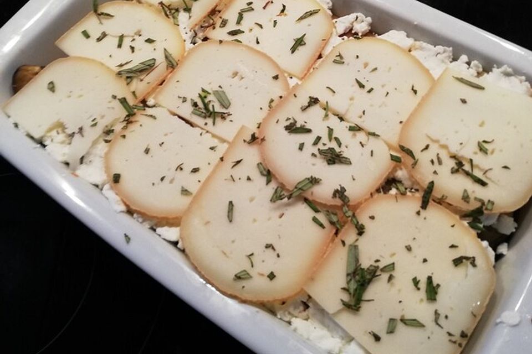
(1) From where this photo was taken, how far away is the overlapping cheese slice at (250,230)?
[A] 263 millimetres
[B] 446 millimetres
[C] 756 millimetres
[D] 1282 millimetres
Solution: B
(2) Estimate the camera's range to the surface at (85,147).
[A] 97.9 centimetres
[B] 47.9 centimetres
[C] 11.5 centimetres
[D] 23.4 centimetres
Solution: B
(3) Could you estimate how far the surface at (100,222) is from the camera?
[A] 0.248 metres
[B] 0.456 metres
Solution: B
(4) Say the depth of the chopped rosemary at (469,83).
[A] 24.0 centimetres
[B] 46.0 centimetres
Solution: B
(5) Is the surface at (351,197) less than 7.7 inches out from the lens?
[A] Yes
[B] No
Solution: B
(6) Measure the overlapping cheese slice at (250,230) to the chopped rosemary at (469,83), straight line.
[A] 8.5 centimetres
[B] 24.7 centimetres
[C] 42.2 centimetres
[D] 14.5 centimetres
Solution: D
